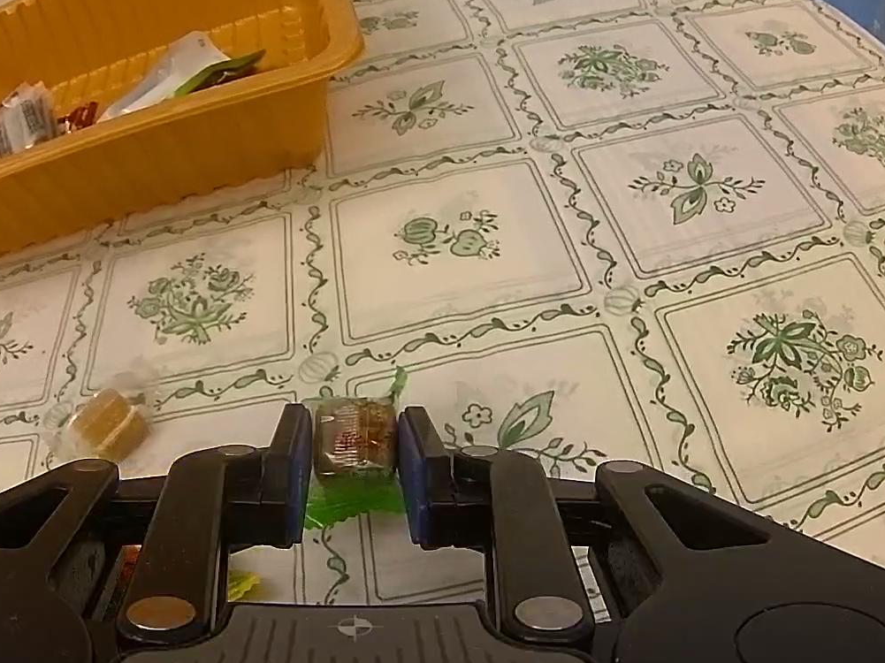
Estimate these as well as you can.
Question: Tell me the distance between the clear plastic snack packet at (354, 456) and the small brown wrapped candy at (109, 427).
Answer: 10.9 centimetres.

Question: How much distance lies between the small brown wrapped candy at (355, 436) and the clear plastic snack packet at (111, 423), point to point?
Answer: 10.8 centimetres.

